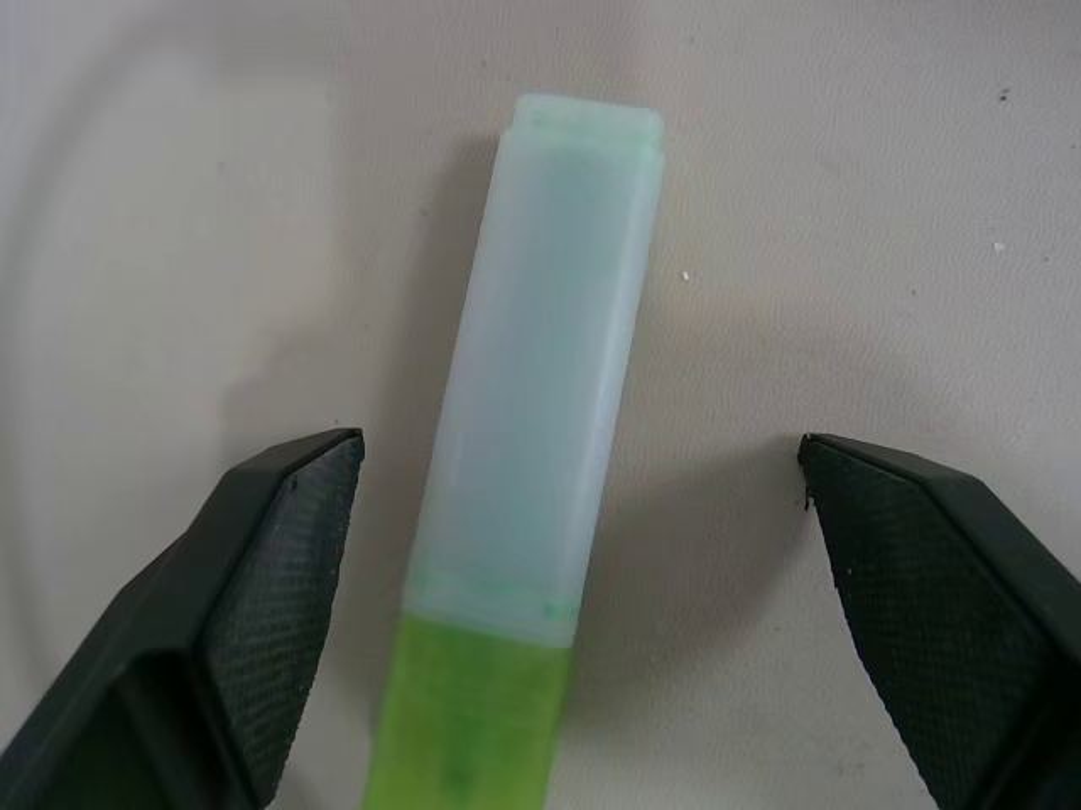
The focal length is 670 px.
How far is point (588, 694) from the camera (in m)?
0.101
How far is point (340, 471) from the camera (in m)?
0.088
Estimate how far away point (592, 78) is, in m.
0.106
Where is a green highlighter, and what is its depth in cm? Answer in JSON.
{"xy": [531, 458], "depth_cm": 8.9}
